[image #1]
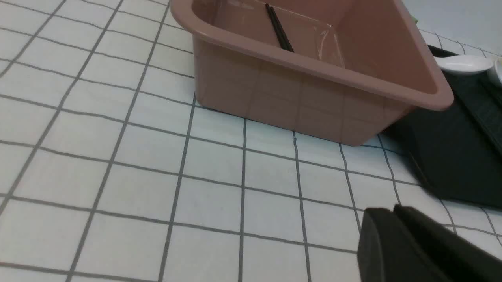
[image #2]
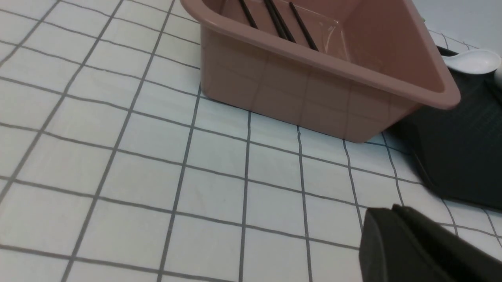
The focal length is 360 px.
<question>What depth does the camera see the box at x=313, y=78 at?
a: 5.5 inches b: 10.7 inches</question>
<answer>b</answer>
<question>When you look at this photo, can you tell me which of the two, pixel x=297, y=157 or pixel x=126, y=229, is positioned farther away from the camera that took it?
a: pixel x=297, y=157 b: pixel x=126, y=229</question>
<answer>a</answer>
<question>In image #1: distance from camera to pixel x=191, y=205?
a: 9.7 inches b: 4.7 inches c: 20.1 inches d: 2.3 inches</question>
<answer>a</answer>
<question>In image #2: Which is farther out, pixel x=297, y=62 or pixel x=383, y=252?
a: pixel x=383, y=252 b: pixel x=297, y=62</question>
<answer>b</answer>
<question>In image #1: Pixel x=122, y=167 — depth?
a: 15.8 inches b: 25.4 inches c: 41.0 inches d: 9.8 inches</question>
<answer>d</answer>
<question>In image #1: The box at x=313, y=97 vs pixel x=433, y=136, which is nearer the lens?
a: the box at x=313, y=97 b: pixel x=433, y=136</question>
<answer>a</answer>
